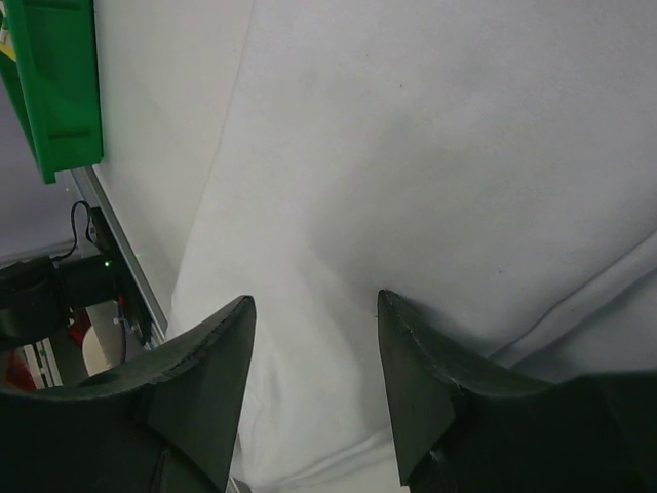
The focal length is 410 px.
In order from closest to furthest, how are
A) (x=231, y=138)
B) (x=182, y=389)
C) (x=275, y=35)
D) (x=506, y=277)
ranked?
(x=182, y=389), (x=506, y=277), (x=275, y=35), (x=231, y=138)

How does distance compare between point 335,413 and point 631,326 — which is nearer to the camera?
point 631,326

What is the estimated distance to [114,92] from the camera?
12.97 inches

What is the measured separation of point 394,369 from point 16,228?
2.817 feet

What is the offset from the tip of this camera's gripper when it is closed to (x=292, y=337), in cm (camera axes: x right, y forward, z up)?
(-1.3, 4.5, -2.3)

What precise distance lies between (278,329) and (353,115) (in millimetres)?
112

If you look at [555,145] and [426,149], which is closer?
[555,145]

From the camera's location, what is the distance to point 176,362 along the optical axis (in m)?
0.084

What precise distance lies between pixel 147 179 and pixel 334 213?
22.2 cm

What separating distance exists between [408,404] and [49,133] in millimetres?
433

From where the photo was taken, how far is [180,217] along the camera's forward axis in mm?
285

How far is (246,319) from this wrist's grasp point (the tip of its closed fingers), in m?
0.029

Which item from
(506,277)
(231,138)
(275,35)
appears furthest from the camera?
(231,138)

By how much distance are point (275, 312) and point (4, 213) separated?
0.739m

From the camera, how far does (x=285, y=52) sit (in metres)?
0.153

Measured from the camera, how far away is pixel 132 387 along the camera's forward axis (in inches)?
2.55

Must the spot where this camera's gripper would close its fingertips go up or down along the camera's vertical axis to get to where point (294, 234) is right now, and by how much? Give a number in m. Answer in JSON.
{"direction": "up", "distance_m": 0.026}

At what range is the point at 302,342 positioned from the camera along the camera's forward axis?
0.189 m

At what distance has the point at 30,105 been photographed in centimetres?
35.4

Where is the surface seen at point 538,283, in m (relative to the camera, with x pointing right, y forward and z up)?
(0.054, 0.104, -0.009)

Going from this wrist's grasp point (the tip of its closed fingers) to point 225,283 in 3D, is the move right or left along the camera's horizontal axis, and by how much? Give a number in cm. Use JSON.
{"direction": "left", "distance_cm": 5.5}

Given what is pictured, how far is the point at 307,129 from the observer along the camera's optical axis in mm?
154

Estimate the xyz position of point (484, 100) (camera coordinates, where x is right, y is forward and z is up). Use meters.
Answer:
(0.039, 0.102, 0.038)

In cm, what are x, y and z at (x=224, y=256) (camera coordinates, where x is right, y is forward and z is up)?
(-5.9, 22.4, -0.4)

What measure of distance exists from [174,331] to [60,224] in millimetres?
624

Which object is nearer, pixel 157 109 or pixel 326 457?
pixel 326 457

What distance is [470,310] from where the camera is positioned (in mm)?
120
